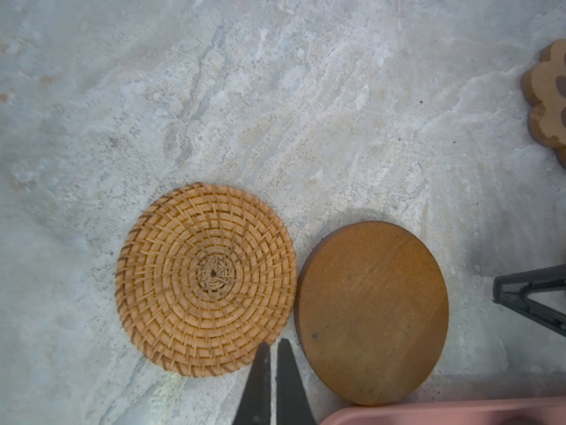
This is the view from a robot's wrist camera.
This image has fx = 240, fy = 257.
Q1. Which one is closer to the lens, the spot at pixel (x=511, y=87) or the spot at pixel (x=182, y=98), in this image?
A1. the spot at pixel (x=182, y=98)

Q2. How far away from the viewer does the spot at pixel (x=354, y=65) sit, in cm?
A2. 19.1 cm

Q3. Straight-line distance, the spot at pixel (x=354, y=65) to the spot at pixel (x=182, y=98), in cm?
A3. 13.2 cm

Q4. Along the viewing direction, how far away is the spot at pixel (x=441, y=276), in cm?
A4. 17.3 cm

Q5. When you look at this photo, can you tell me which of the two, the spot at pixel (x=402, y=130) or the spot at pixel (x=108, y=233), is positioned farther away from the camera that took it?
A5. the spot at pixel (x=402, y=130)

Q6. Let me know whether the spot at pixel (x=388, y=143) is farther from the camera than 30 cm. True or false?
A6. false

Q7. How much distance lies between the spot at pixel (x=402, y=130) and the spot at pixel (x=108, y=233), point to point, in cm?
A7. 21.8 cm

